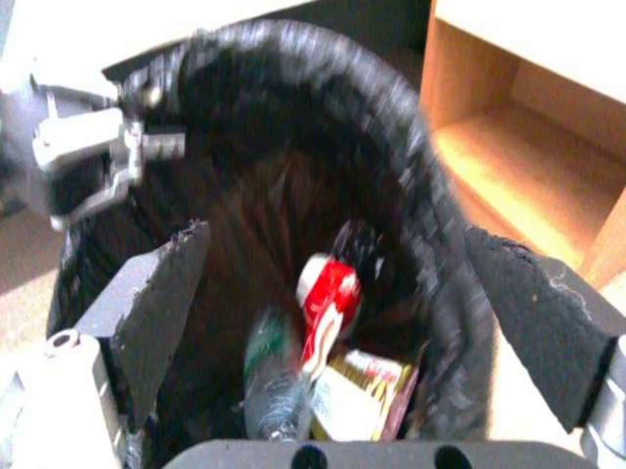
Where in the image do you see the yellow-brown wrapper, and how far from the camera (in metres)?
(365,391), 0.272 metres

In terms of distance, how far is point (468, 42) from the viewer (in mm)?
685

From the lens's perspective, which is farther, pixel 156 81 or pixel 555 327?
pixel 156 81

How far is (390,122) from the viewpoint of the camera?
0.644 feet

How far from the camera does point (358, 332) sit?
12.18 inches

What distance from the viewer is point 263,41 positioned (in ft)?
0.68

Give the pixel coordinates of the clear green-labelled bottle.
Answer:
(274, 378)

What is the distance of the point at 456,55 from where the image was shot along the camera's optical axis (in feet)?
2.25

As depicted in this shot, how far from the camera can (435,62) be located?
26.32 inches

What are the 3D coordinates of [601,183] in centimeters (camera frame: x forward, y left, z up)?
(61.6, -56.6, 7.9)

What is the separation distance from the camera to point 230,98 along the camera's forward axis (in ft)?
0.76

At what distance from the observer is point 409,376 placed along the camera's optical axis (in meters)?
0.25

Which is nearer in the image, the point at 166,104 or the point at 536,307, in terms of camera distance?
the point at 536,307

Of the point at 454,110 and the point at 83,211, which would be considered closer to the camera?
the point at 83,211

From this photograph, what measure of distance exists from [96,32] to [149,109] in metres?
0.32

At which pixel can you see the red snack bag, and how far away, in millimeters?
(330,300), 302 millimeters

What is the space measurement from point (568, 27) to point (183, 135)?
1.622ft

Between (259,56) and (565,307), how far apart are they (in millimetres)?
196

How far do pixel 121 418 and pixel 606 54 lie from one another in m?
0.55

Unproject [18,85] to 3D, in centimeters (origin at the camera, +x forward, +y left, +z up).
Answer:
(18.2, 17.0, 6.6)
